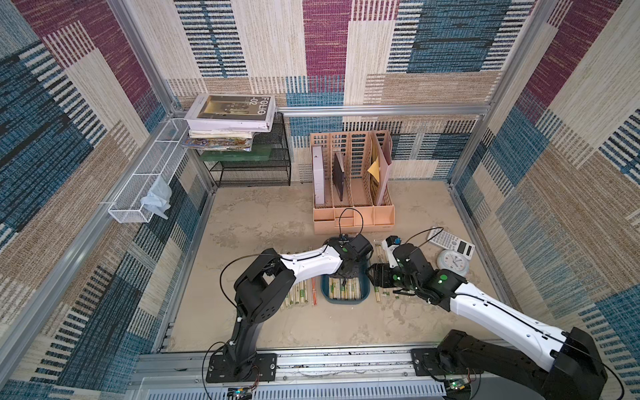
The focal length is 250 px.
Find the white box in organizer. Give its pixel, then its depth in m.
(317, 152), 1.058 m
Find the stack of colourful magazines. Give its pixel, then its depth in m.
(217, 140), 0.843 m
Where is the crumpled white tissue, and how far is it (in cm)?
(156, 201), 67.3 cm
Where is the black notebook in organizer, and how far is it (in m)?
(338, 171), 1.036 m
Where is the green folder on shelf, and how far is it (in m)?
(255, 155), 0.964 m
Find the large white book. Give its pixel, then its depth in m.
(237, 112), 0.850 m
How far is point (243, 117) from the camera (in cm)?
85.2
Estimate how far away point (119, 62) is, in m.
0.723
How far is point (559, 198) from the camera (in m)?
0.711
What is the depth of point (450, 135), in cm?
108.5
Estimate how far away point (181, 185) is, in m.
1.031
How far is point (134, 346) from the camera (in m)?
0.761
